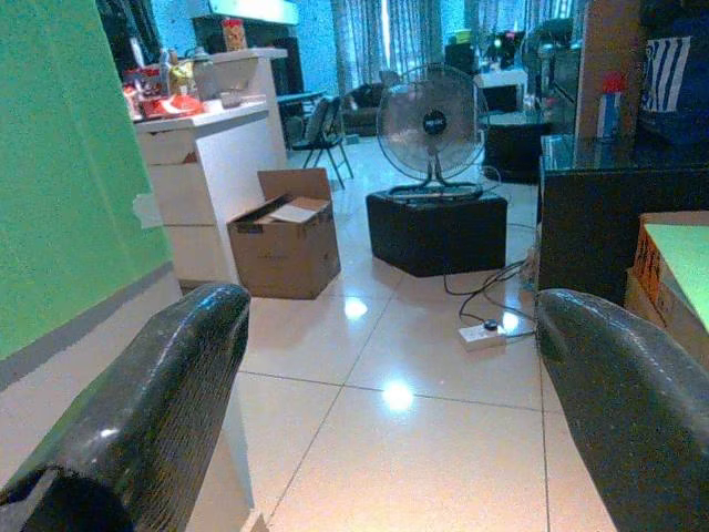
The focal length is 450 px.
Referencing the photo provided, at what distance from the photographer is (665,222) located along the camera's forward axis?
3.168 feet

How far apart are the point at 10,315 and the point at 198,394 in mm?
448

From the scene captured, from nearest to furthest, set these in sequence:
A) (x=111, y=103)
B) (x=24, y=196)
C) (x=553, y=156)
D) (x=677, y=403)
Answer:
(x=677, y=403)
(x=24, y=196)
(x=111, y=103)
(x=553, y=156)

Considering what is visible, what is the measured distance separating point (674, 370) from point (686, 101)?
1.34 m

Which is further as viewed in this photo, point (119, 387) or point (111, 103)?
point (111, 103)

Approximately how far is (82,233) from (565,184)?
0.97 meters

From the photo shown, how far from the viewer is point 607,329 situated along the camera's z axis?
77 mm

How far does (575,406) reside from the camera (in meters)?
0.09

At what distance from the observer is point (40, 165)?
1.383 ft

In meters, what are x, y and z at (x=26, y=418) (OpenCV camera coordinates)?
(-0.322, 0.145, 0.433)

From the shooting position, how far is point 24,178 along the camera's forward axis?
1.343 feet

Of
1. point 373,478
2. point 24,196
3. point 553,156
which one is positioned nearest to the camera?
point 24,196

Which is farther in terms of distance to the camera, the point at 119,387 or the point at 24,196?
the point at 24,196

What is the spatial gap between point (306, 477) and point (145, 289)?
0.60 meters

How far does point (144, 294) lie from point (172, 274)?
53 mm

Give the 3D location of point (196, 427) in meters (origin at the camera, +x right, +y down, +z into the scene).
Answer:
(-0.027, 0.026, 0.074)

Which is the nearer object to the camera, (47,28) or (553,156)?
(47,28)

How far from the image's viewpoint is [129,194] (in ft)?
1.71

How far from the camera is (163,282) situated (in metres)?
0.59

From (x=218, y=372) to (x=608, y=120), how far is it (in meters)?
1.42

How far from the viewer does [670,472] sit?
0.203 feet

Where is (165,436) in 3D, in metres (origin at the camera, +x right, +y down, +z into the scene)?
(-0.027, 0.024, 0.064)

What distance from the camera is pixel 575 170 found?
102.0 centimetres
